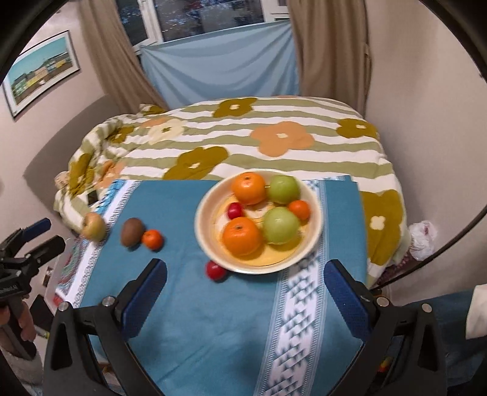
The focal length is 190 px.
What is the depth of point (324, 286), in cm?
23.2
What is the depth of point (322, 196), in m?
0.323
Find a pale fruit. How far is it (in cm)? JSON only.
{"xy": [93, 230], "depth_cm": 31.2}
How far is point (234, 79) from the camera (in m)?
1.252
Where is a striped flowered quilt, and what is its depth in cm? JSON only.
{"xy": [306, 138], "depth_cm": 75.8}
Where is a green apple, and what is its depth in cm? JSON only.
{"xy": [279, 223], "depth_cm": 25.0}
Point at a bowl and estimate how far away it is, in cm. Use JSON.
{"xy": [220, 191], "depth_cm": 34.2}
